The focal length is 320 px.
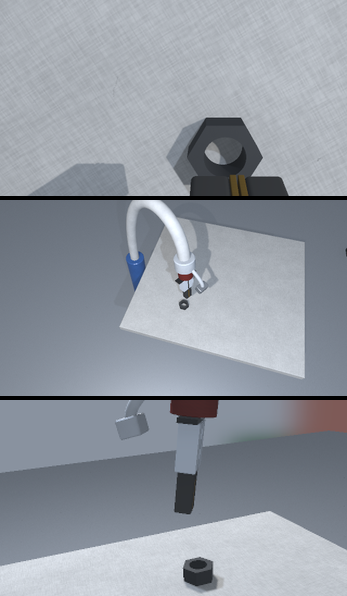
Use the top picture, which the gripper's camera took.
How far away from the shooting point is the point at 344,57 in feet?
0.612

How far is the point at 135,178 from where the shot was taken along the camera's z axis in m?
0.213

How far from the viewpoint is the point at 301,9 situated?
184mm

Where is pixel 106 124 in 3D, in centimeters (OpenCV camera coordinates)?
(-4.1, 1.7, 20.8)

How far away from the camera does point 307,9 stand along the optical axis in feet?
0.603

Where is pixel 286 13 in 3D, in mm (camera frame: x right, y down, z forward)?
(67, -50, 186)

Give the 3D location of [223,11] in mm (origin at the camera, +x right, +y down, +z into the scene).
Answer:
(30, -51, 189)

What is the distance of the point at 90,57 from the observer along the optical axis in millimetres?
202

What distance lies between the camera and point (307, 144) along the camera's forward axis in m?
0.198

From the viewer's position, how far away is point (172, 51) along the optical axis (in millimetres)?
196

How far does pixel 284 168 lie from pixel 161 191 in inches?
3.25

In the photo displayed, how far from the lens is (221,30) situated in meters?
0.191

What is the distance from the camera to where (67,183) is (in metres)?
0.218
